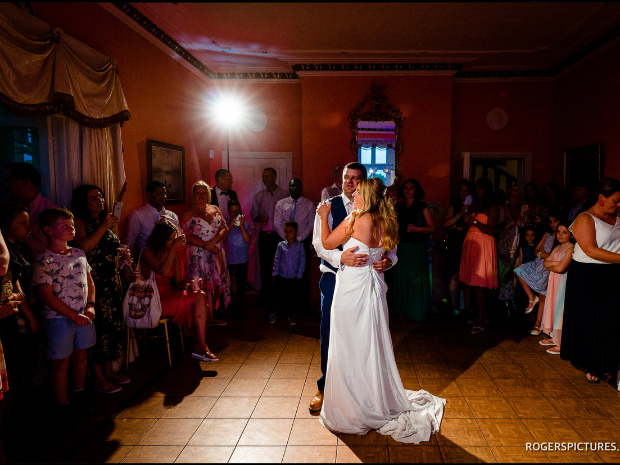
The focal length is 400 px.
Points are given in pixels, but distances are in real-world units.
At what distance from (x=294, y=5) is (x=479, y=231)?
3.27 meters

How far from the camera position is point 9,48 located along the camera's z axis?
2.47 m

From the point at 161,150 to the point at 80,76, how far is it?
5.22ft

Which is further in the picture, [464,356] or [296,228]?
[296,228]

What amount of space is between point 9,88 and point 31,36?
1.56 ft

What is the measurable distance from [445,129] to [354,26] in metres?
2.15

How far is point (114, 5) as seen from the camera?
376 centimetres

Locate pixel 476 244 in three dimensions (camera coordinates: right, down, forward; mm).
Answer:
(1998, 141, 4743)

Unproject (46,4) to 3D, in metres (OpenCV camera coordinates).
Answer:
(-1.93, -1.67, 2.90)

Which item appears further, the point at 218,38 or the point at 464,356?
the point at 218,38

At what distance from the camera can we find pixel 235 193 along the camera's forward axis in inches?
222

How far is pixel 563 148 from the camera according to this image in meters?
5.89

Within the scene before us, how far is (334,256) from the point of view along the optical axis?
8.80ft

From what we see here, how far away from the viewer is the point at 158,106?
4.68 metres

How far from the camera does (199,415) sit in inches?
113

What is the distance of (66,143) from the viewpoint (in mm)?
3207

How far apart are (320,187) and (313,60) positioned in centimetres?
184

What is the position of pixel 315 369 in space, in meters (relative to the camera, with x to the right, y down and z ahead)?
(0.05, 1.26, 3.64)

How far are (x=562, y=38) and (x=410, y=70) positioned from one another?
6.21 feet

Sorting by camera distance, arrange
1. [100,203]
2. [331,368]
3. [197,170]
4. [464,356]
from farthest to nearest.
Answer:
1. [197,170]
2. [464,356]
3. [100,203]
4. [331,368]

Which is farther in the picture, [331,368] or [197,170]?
[197,170]

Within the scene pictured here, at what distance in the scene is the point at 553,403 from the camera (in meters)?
2.97

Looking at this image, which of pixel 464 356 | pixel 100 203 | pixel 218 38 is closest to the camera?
pixel 100 203
